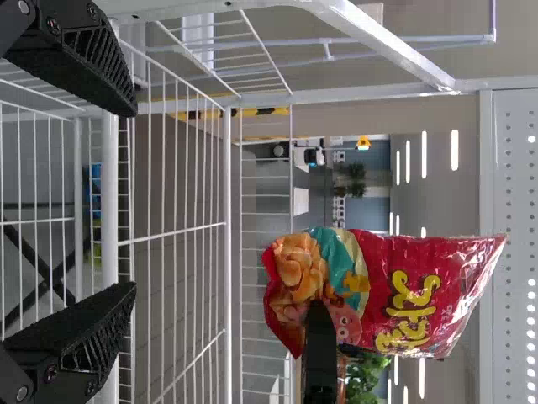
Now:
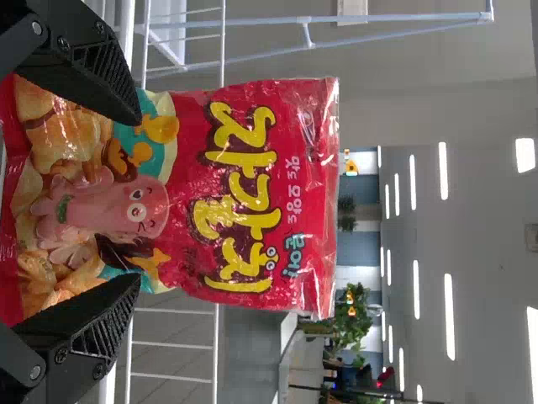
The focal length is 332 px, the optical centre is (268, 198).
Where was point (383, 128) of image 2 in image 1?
[394, 121]
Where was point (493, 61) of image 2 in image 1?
[495, 71]
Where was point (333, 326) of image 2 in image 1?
hidden
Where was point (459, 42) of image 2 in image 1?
[466, 52]
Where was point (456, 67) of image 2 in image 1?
[462, 76]
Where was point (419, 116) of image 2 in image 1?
[427, 113]
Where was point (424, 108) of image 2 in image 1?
[432, 108]
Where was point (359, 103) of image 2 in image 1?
[372, 106]
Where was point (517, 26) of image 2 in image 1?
[520, 38]
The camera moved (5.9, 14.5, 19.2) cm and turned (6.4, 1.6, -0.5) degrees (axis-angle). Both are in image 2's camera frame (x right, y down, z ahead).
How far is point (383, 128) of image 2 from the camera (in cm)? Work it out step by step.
Match in image 1: (394, 121)
Lens distortion: small
Without the rotation = (394, 121) rotated by (-6.4, -1.6, 0.5) degrees = (382, 161)
Parallax in y = 161 - 128 = 33 px
Pixels from centre = 161 - 198 = -37 px
Depth = (focal length × move down - pixels from centre × move ahead) / parallax = (332 × 14.5 - (-37) × 19.2) / 33 = (4814 - (-710.4)) / 33 = 5524.4 / 33 = 167.4 cm
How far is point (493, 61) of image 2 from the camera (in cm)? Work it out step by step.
Match in image 1: (495, 71)
Lens distortion: small
Without the rotation = (495, 71) rotated by (-6.4, -1.6, 0.5) degrees = (475, 116)
Parallax in y = 116 - 61 = 55 px
Pixels from centre = 116 - 198 = -82 px
Depth = (focal length × move down - pixels from centre × move ahead) / parallax = (332 × 14.5 - (-82) × 19.2) / 55 = (4814 - (-1574.4)) / 55 = 6388.4 / 55 = 116.2 cm
